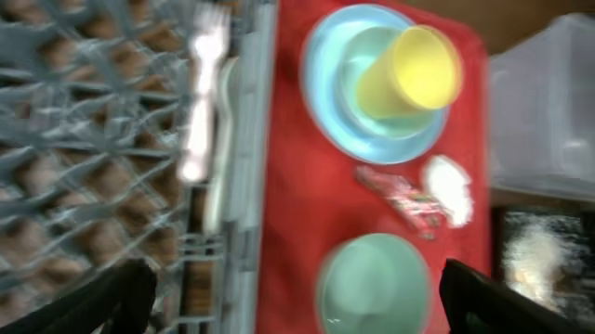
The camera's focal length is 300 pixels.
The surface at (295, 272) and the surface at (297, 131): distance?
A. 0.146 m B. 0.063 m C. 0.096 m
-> A
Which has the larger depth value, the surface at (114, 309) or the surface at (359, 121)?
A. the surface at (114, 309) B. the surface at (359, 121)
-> B
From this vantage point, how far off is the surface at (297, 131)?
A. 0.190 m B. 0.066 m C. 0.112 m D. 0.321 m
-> D
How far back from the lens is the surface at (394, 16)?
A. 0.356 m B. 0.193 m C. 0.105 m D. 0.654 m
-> A
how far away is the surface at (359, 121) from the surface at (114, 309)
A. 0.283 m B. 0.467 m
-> A
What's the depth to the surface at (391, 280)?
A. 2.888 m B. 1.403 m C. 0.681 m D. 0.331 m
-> D
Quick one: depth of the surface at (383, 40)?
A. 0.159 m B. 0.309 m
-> B
